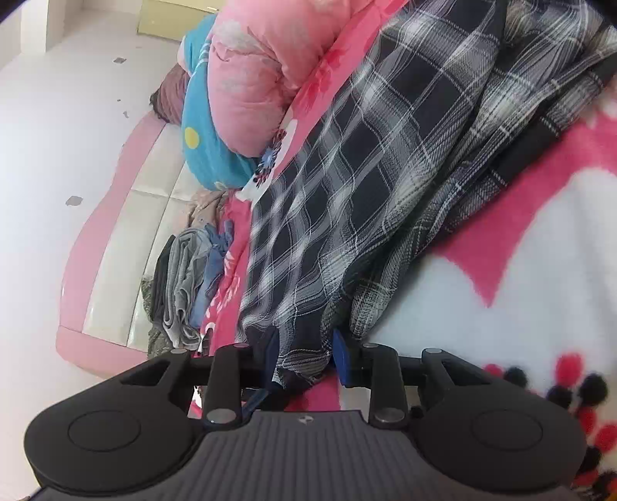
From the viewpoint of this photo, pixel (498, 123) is 8.4 centimeters away.
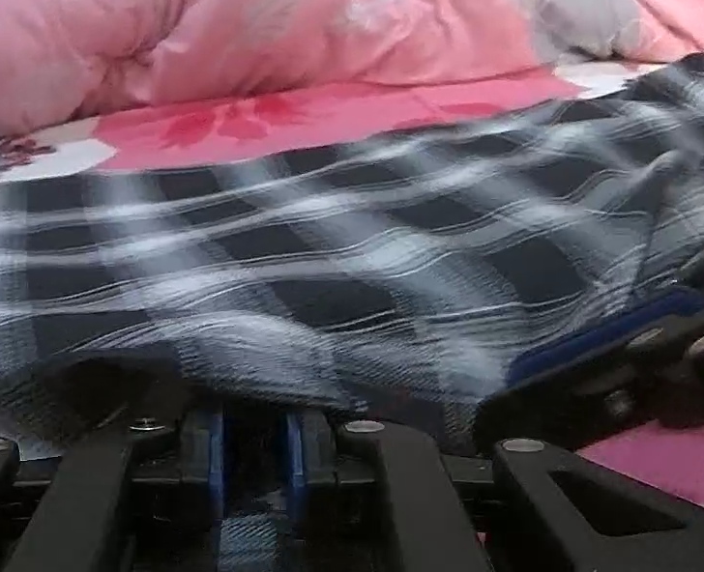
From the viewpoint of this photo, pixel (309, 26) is 55.8 centimeters away.
